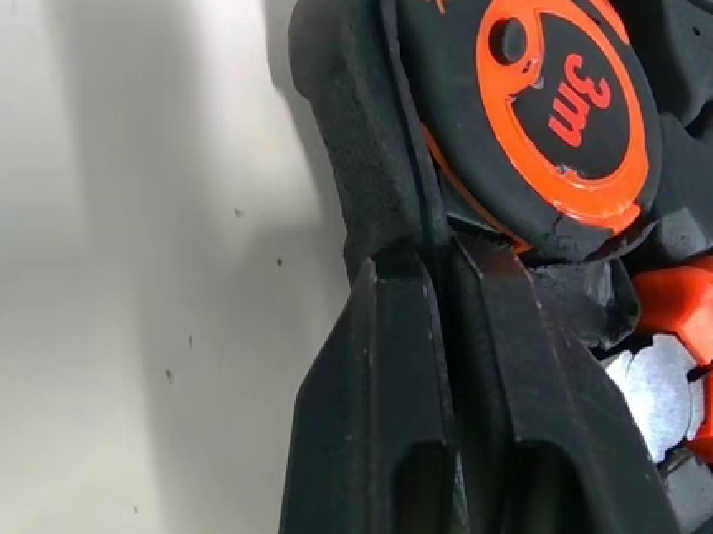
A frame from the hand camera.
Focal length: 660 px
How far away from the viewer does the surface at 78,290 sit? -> 0.095 m.
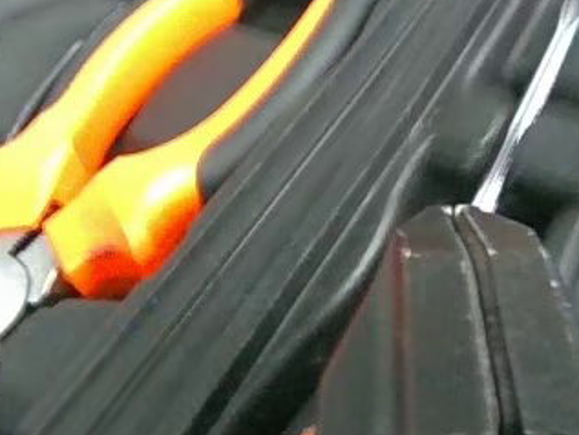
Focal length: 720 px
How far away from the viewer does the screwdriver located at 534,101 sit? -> 0.118 m.
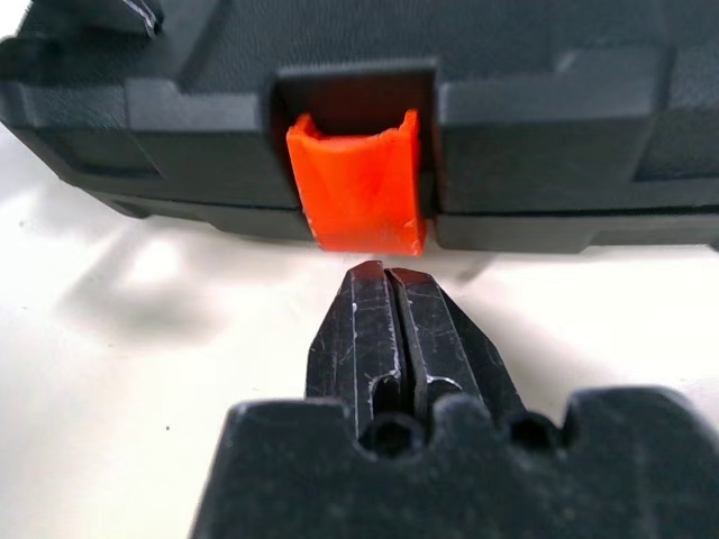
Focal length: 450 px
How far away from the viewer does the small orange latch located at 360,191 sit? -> 0.099 m.
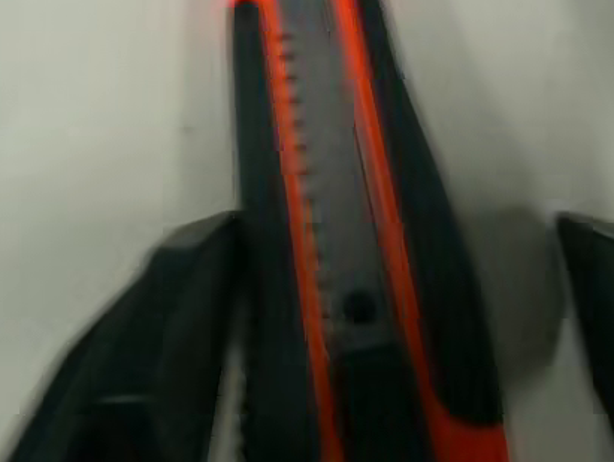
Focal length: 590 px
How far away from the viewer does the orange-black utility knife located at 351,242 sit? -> 0.090 m.
